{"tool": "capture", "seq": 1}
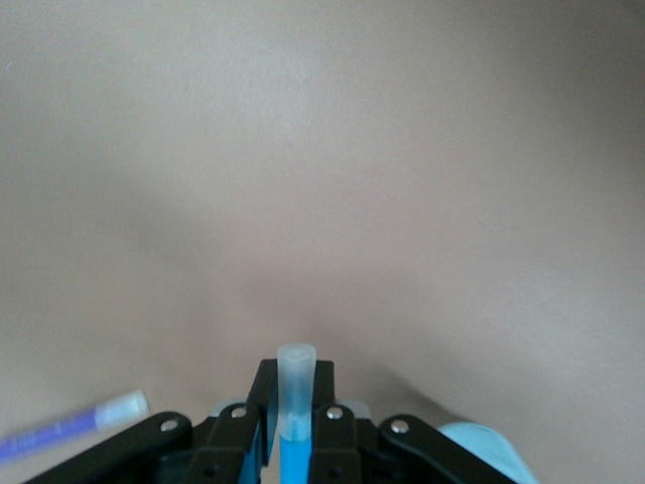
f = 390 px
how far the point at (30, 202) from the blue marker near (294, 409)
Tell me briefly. About 0.279 metres.
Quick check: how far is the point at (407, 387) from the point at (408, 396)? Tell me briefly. About 0.007 metres apart.
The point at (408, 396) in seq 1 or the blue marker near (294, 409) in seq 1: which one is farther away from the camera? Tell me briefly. The point at (408, 396) in seq 1 is farther.
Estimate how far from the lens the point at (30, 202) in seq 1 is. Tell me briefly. 0.298 metres.
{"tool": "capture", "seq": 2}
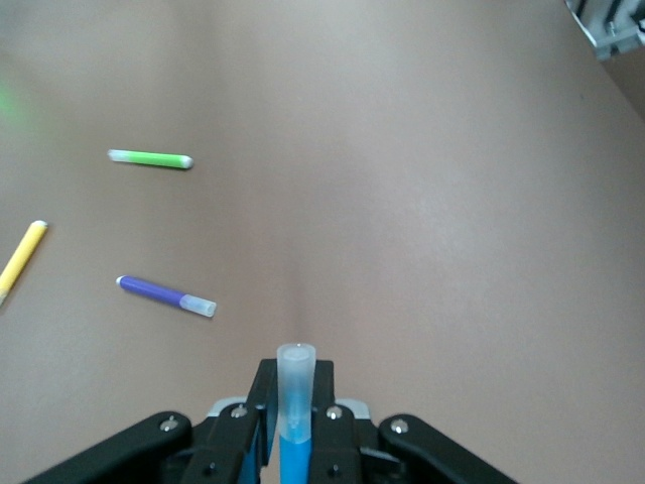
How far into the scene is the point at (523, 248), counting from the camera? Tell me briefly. The point at (523, 248) sits about 0.337 metres away.
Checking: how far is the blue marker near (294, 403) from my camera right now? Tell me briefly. About 0.147 metres.
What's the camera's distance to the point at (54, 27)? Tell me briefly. 0.712 metres or so.
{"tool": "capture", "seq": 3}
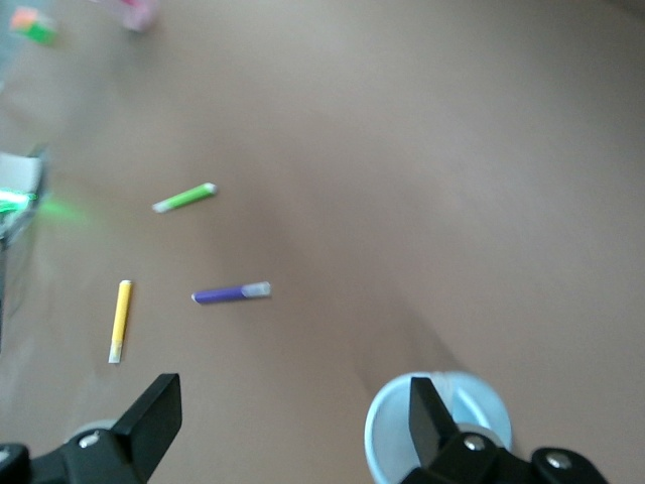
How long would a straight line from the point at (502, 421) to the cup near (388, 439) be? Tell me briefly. Just about 0.095 metres.
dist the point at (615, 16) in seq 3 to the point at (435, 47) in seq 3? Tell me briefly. Roughly 0.160 metres in a straight line.
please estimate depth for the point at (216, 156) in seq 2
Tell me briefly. 0.481 metres.
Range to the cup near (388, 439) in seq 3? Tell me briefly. It's 0.293 metres away.
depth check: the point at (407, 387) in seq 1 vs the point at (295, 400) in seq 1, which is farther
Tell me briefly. That's the point at (407, 387) in seq 1.
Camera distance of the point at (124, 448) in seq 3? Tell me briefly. About 0.111 metres from the camera.
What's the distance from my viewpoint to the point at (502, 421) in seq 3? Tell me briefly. Somewhere near 0.308 metres.
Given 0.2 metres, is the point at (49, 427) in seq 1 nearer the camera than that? No
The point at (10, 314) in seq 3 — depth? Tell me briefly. 0.882 metres from the camera.
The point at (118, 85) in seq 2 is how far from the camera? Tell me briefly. Approximately 0.594 metres.
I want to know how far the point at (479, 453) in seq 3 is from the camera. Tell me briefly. 0.099 metres or so.
